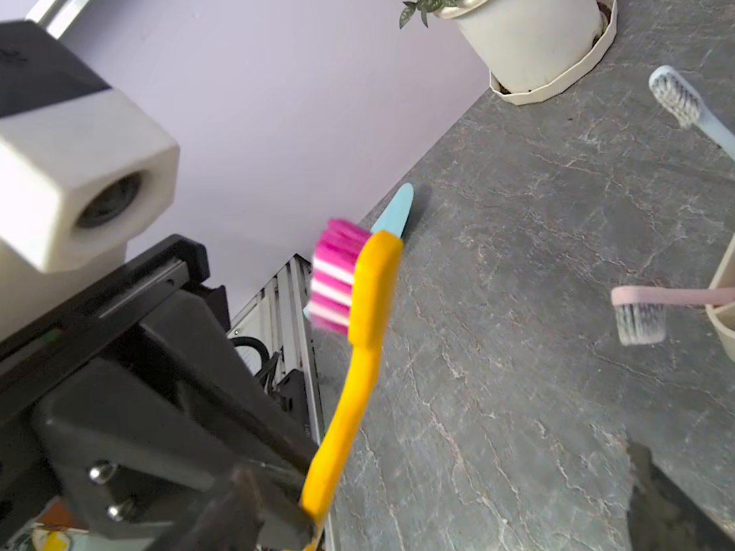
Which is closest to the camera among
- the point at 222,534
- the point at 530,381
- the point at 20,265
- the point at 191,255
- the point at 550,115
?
the point at 222,534

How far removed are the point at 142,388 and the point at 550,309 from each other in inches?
11.70

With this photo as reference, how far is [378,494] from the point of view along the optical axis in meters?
0.399

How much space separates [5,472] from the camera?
13.4 centimetres

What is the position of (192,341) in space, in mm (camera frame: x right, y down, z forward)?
(-54, 19, 157)

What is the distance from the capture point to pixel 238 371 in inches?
6.17

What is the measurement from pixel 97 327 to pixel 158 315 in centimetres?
1.6

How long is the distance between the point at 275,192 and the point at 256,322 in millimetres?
185

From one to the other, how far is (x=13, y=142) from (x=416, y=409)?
0.359m

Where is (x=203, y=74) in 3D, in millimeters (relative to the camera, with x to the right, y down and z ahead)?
(-195, -232, 572)

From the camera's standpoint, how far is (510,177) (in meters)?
0.453

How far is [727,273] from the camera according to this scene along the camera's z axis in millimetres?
166

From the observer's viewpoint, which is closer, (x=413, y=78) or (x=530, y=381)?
(x=530, y=381)

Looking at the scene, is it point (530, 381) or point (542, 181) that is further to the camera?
point (542, 181)

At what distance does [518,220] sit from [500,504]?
0.762 ft

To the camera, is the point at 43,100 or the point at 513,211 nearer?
the point at 43,100

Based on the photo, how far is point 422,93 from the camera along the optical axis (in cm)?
60.7

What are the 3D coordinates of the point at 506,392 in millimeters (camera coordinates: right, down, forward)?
(112, 85, 347)

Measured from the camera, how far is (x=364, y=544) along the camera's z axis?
15.18 inches

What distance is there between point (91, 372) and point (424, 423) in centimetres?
29.9

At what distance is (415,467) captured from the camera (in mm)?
381

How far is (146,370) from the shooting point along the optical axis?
0.162 meters

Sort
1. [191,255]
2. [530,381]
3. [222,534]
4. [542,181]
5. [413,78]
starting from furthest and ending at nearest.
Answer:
[413,78], [542,181], [530,381], [191,255], [222,534]
